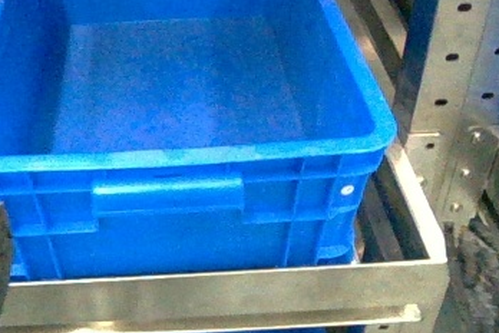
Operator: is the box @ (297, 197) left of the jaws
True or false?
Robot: false
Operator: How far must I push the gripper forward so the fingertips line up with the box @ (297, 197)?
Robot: 25.2 centimetres
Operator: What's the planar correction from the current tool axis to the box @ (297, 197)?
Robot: right by 7.5 centimetres; down by 19.3 centimetres
